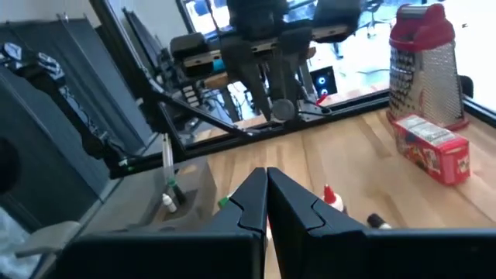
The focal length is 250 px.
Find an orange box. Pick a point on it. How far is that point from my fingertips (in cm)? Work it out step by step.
Where the fingertips would meet: pixel (270, 180), depth ≈ 10.9 cm
Orange box: pixel (429, 144), depth ≈ 38.5 cm
Ahead = object depth − fingertip depth = 38.5 − 10.9 = 27.6 cm
Right of the fingertips ≈ 27.3 cm
Down from the fingertips ≈ -0.7 cm
Total distance = √(ahead² + right² + down²) = √(27.6² + 27.3² + (-0.7)²) = 38.8 cm
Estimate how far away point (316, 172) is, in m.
0.533
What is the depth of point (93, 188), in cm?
261.9
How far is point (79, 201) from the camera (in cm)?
242.6
